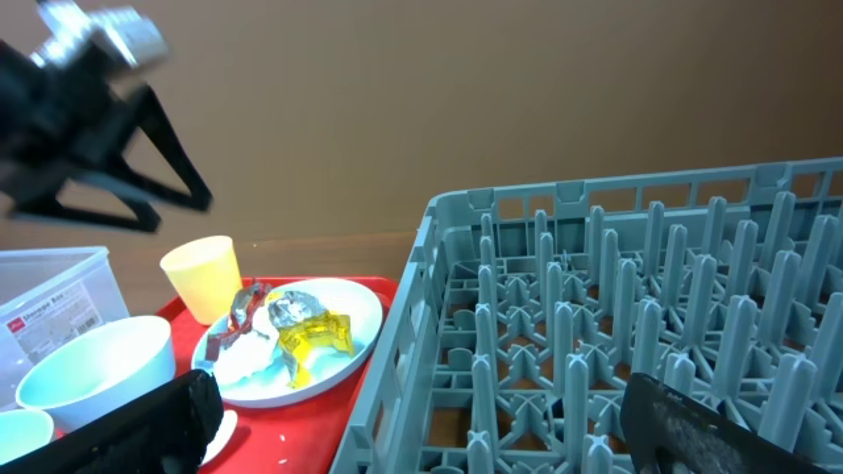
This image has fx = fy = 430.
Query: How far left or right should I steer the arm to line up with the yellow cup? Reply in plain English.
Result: Measured sideways from the fingers, the position of the yellow cup is 22.8 centimeters left.
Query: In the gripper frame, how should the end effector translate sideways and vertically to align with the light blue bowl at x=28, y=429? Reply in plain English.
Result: Aligning the claw with the light blue bowl at x=28, y=429 in the tool frame takes 28.5 centimeters left and 18.7 centimeters down.
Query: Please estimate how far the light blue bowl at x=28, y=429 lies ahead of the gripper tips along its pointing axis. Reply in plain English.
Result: The forward offset of the light blue bowl at x=28, y=429 from the gripper's fingertips along the gripper's axis is 14.9 centimeters.
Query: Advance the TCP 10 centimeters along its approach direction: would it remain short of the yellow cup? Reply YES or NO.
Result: YES
